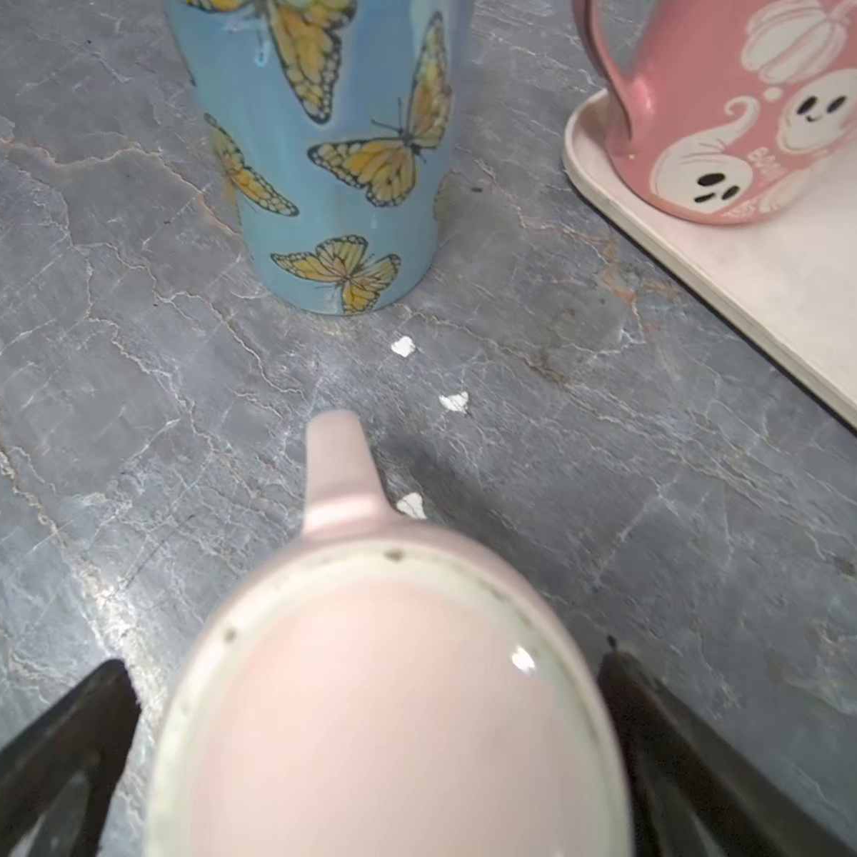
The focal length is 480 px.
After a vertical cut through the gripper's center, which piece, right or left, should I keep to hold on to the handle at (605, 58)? right
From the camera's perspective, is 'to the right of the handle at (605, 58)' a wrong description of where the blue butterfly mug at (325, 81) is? yes
